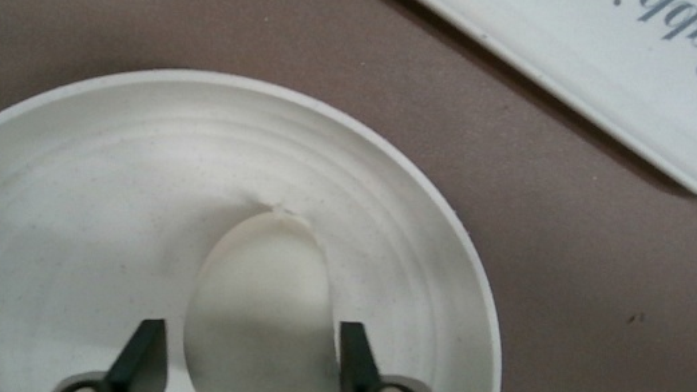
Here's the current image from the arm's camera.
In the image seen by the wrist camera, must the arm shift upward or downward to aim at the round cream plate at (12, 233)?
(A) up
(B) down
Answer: A
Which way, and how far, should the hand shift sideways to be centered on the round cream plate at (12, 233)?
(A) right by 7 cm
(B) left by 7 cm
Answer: B
